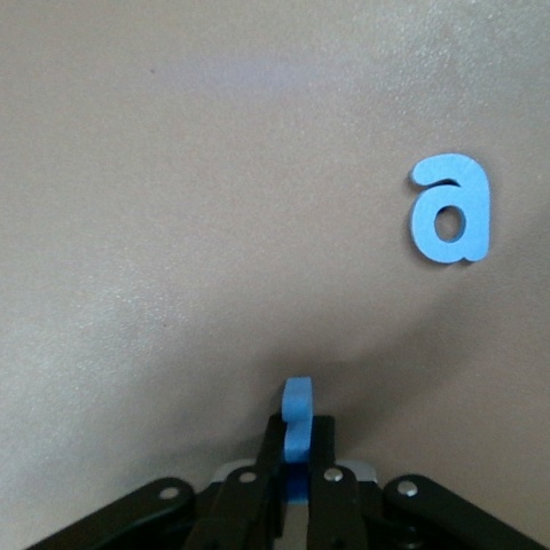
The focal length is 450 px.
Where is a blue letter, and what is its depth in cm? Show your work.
Position in the image: (455, 177)
Endpoints: (450, 154), (450, 262)
Size in the image = 262 - 154 = 108 px
Actual size ≈ 3.3 cm
Distance = focal length * actual size / size in the image = 450 * 3.3 / 108 = 13.8 cm
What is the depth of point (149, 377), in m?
0.157
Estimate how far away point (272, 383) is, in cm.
15.6
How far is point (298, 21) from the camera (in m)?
0.137
